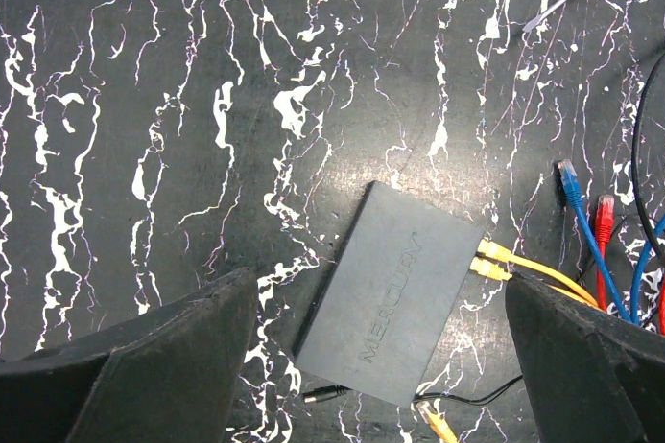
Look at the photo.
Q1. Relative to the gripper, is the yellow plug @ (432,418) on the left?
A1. No

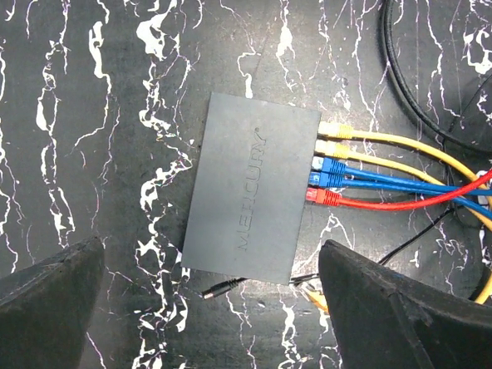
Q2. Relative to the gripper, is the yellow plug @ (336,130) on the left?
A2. No

